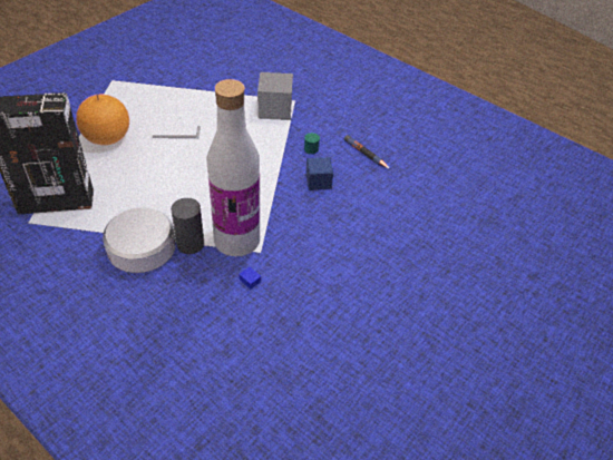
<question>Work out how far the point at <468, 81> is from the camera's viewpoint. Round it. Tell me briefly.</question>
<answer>Somewhere near 262cm.</answer>
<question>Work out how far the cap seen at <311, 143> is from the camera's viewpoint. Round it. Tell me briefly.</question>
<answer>Somewhere near 90cm.</answer>
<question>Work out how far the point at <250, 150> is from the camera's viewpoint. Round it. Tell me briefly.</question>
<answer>Somewhere near 67cm.</answer>
